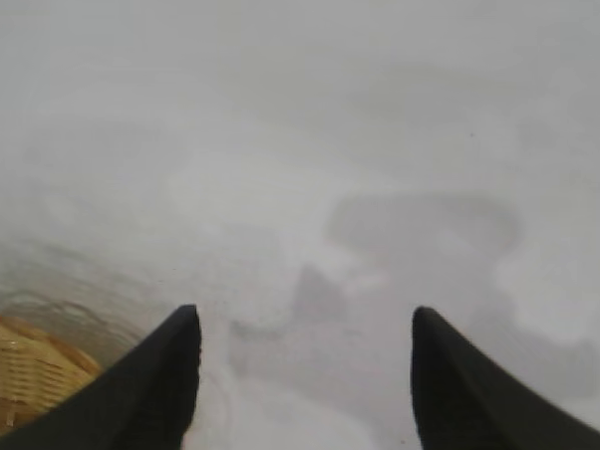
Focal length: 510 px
Which would the camera see as farther away: pixel (250, 285) or pixel (87, 190)? Pixel (87, 190)
Camera-to-pixel (462, 213) range? Report lengths in cm. 24.4 centimeters
Are the camera and pixel (537, 47) separated by more than 34 centimeters? Nope
From where this photo was taken, how far away is pixel (244, 295)? Report lengths in cm. 26.2 centimeters
Depth estimate for pixel (430, 254), please. Report lengths in cm. 24.4 centimeters
Report the depth value at pixel (207, 122). Report lengths in cm. 30.3 centimeters
